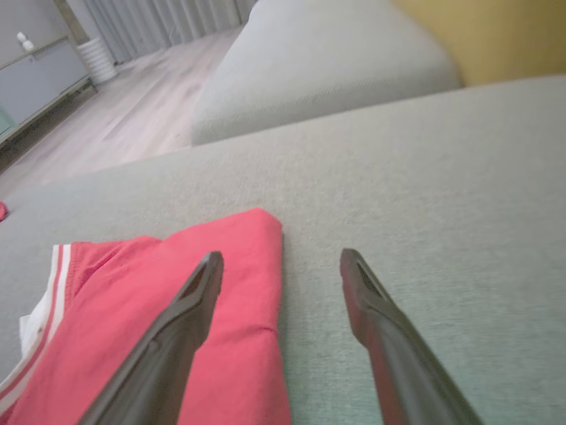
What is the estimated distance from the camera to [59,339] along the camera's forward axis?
19.1 centimetres

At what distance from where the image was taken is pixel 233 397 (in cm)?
14.2

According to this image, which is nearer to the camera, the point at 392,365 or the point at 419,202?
the point at 392,365

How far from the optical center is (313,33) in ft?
2.509

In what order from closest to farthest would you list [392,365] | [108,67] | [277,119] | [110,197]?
[392,365], [110,197], [277,119], [108,67]

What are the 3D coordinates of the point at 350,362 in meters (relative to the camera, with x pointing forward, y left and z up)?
(0.165, -0.040, -0.088)

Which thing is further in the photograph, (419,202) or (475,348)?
(419,202)

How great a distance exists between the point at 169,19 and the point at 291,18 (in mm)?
3163

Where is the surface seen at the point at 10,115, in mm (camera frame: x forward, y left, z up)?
(1950, 1879, 673)

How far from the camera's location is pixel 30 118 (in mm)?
2107

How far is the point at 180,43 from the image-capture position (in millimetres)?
3509

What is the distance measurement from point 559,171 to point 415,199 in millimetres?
115

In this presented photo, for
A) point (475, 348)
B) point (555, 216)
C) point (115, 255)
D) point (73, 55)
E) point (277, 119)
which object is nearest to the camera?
point (475, 348)

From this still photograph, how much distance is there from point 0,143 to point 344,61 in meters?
2.365

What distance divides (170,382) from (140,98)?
100.98 inches

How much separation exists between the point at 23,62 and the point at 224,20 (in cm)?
207.2

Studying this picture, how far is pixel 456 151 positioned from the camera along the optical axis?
10.82 inches

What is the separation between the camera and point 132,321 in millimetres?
184

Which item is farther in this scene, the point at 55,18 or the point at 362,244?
the point at 55,18

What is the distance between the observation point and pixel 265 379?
0.146 metres

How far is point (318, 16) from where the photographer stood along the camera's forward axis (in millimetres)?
884

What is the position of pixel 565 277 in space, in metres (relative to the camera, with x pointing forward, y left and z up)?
(0.170, -0.171, -0.039)

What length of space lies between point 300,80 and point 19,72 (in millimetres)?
2540
